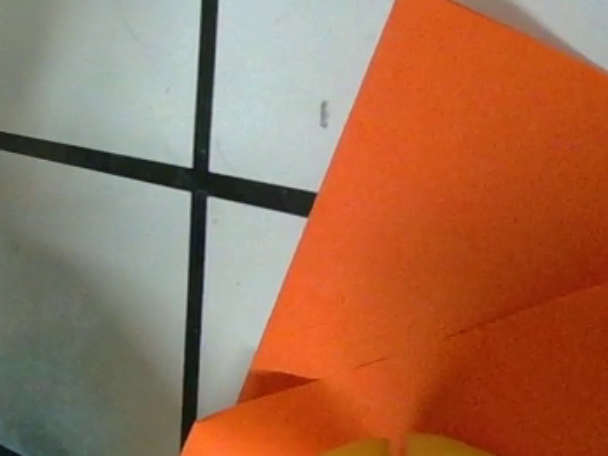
[request] Point (321, 383) and point (591, 400): which is further from the camera?
[reply] point (321, 383)
[request] Which is further into the scene, point (44, 256) or point (519, 251)?
[reply] point (44, 256)
[request] What's the depth to point (433, 90) in cm? Digits only.
[reply] 8.5
[request] From the camera, how far is point (18, 413) in cm? Digits only.
[reply] 16.2
[request] Say the depth of point (482, 23). I need it in cm. Digits only.
[reply] 8.0
[request] Not the pixel distance, the real one: how far is point (519, 251) from point (44, 256) in cm? Digits only.
[reply] 10.5
[request] Find the real distance, not the image one, between point (18, 413) and point (482, 23). I need it in cm. Digits only.
[reply] 13.5
